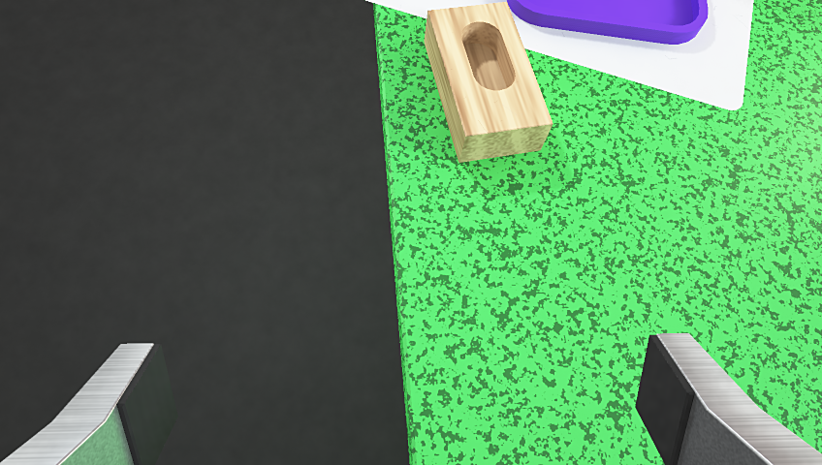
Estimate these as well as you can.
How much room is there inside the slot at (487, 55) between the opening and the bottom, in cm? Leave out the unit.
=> 2.1
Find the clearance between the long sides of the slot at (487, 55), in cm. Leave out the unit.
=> 2.9
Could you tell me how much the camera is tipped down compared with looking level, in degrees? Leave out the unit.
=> 64
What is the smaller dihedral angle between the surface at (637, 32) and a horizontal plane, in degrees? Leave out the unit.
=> 88
